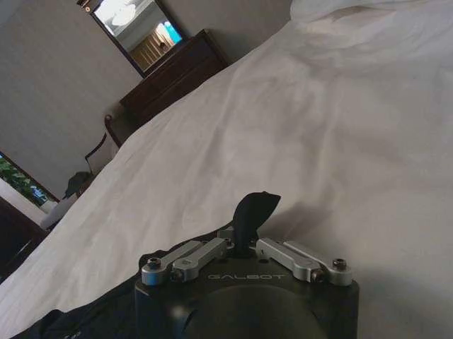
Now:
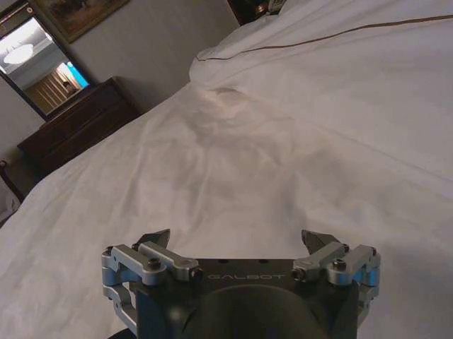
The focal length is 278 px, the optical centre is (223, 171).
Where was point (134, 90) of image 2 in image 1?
[225, 44]
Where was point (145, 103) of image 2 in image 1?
[236, 58]
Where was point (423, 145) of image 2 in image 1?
out of view
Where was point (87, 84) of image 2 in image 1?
[180, 39]
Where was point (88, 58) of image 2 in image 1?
[182, 11]
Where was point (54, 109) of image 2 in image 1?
[150, 65]
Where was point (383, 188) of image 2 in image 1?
out of view
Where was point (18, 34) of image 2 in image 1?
out of view
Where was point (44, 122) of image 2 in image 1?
[141, 79]
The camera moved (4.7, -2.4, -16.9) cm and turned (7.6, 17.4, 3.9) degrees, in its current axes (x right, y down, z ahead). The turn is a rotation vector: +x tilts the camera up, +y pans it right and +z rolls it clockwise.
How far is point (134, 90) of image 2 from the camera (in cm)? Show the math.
Same point in image 1: (225, 44)
Lens distortion: small
Corrected for the turn = (225, 44) rotated by (-7.6, -17.4, -3.9) degrees = (133, 85)
Parallax in y = 85 - 90 = -5 px, too small to triangulate
Depth by eye: about 323.6 cm
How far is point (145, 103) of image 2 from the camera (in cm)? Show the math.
Same point in image 1: (236, 58)
Lens distortion: small
Corrected for the turn = (236, 58) rotated by (-7.6, -17.4, -3.9) degrees = (145, 98)
Parallax in y = 98 - 103 = -5 px, too small to triangulate
Depth by eye: about 331.8 cm
